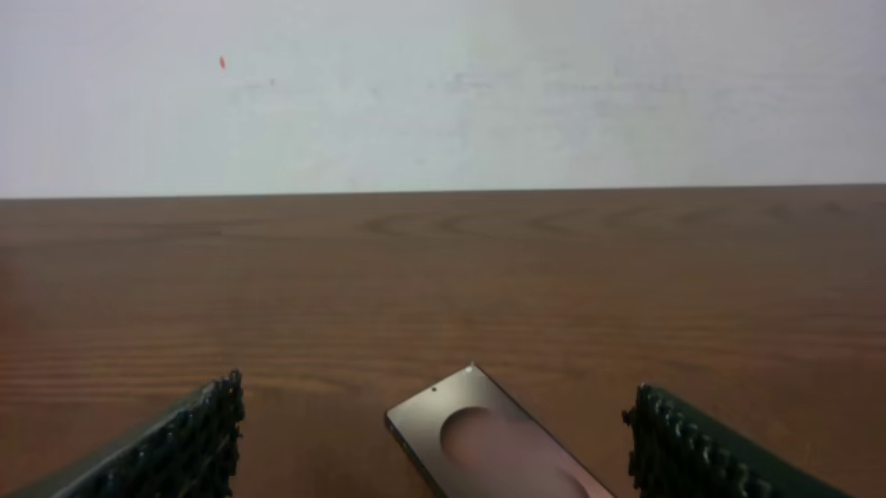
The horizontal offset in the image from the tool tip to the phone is 2.4 cm to the right.
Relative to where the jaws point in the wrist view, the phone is 15.6 cm down.
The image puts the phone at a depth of 26.8 cm.
